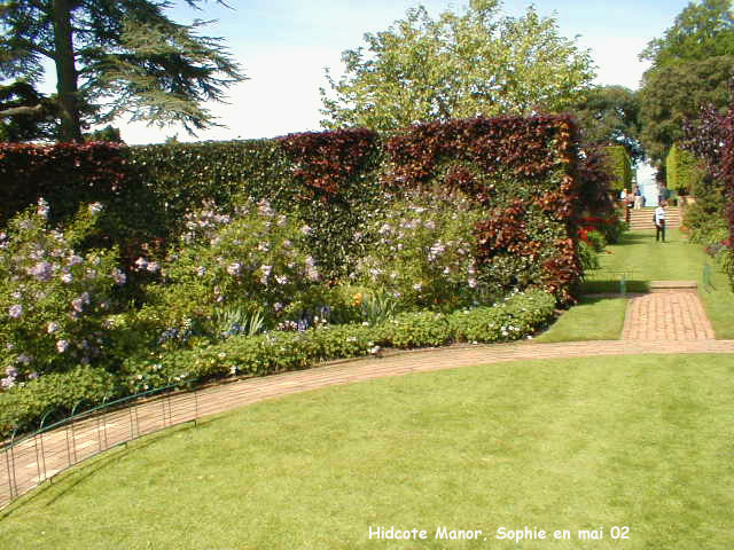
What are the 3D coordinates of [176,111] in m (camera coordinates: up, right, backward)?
(4.25, -4.97, -16.45)

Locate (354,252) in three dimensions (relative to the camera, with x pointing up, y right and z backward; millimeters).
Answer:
(392, -211, -11102)

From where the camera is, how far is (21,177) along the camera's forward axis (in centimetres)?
967

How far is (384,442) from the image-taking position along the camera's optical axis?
509cm

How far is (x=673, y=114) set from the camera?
154ft

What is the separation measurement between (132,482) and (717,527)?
381cm

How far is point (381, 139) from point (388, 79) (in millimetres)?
14494

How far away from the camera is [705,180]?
21875 mm

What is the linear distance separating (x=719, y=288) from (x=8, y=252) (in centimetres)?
1160

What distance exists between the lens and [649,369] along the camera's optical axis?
6820 mm

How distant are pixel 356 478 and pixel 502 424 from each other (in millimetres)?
1561

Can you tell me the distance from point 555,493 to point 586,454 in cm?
73

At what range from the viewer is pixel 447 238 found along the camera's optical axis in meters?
9.40

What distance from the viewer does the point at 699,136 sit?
1781cm

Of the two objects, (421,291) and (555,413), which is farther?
(421,291)

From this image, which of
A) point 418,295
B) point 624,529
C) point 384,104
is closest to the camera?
point 624,529

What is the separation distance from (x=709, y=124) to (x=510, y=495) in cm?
1679

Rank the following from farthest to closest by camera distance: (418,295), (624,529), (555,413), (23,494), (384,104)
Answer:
(384,104)
(418,295)
(555,413)
(23,494)
(624,529)

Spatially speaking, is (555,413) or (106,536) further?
(555,413)

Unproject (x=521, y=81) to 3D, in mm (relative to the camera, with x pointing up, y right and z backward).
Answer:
(7422, 5924, -24297)

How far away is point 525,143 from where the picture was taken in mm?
10602

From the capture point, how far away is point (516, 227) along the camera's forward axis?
10.6 m

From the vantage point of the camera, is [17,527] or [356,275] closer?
[17,527]
